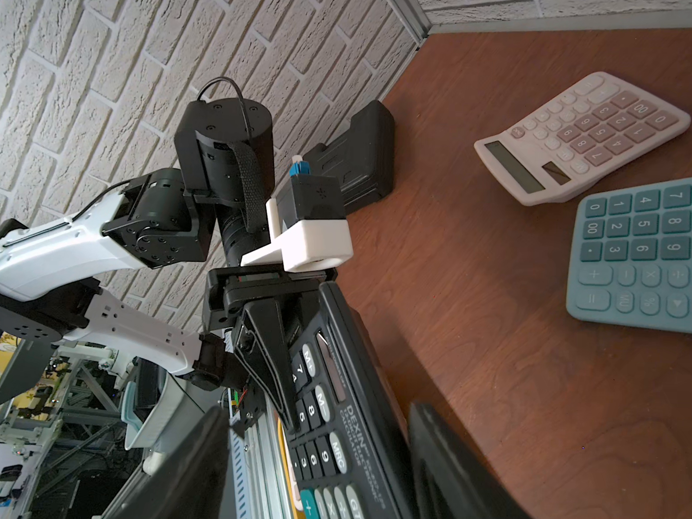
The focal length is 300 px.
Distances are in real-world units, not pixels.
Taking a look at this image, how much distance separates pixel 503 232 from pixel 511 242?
17mm

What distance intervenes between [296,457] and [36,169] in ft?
2.469

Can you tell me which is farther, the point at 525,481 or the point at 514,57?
the point at 514,57

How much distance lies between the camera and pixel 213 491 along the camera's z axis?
6.3 centimetres

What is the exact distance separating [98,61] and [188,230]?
1.631 ft

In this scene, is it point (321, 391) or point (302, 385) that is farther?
point (302, 385)

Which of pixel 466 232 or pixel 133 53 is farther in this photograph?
pixel 133 53

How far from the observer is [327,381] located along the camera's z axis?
148 millimetres

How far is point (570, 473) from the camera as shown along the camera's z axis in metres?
0.266

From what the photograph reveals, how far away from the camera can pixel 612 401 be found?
0.265 metres

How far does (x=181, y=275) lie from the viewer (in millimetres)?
808

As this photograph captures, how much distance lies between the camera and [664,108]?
30.6cm

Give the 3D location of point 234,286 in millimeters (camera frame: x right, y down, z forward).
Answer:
(-87, 20, 226)

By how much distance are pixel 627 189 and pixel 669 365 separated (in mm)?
143

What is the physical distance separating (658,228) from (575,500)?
0.217 meters

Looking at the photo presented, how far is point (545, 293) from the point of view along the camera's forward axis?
326 millimetres

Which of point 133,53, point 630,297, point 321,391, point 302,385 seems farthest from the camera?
point 133,53

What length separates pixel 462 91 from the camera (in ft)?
1.696

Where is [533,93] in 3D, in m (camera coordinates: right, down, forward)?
(0.249, -0.208, 0.421)

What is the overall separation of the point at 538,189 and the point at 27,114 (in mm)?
837

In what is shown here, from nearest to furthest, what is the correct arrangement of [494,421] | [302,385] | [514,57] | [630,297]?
1. [302,385]
2. [630,297]
3. [494,421]
4. [514,57]

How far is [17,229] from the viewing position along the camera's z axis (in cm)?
30.7

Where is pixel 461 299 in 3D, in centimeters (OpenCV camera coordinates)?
(13.9, 4.6, 38.4)
